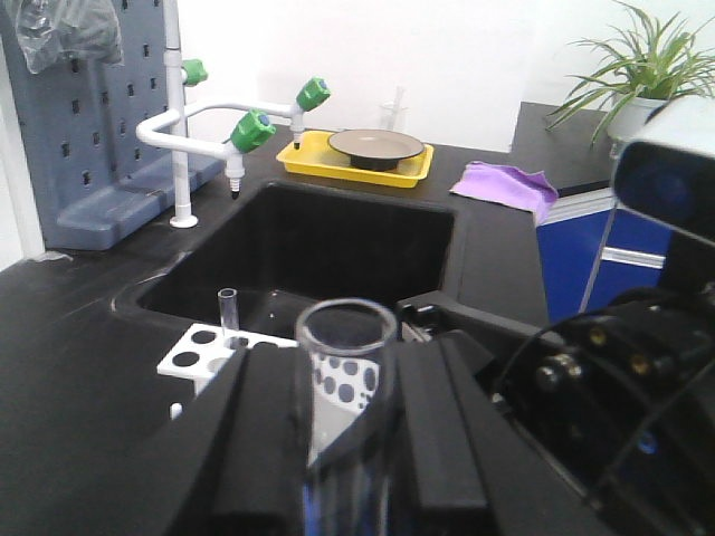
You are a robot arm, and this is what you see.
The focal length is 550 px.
How far do you reckon the surface at <543, 498> is from the surface at <669, 409> in mm?

131 millimeters

Looking at this photo, what's the depth of the surface at <428, 380> in mm?

104 millimeters

Quick one: the surface at <543, 498> or the surface at <540, 359>, which is farther out from the camera?

the surface at <540, 359>

Camera-wise, the surface at <669, 409> or the surface at <474, 286>, which is closer?

the surface at <669, 409>

